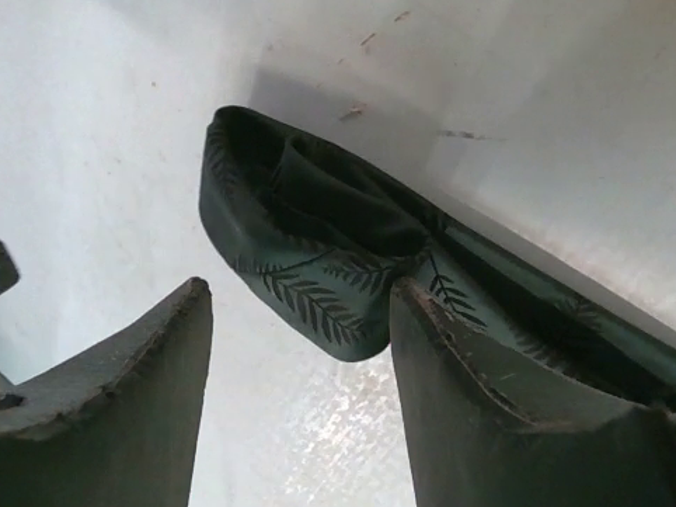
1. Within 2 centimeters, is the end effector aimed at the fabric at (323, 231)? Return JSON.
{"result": true}
